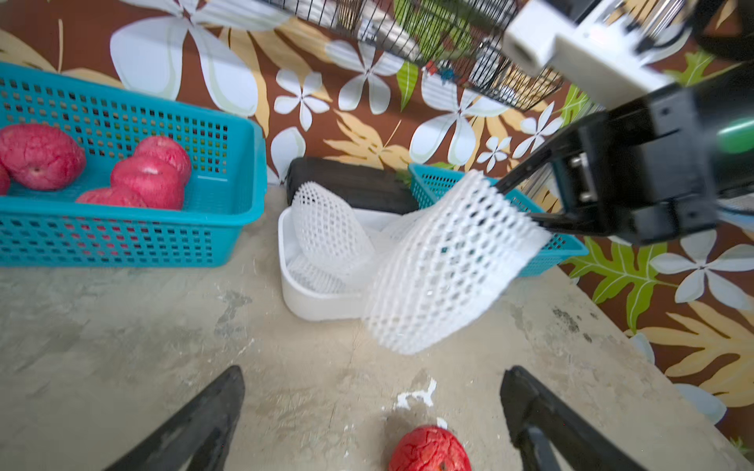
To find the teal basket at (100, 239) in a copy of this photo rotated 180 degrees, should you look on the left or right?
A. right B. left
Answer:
A
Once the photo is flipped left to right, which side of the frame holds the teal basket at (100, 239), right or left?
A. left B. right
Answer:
B
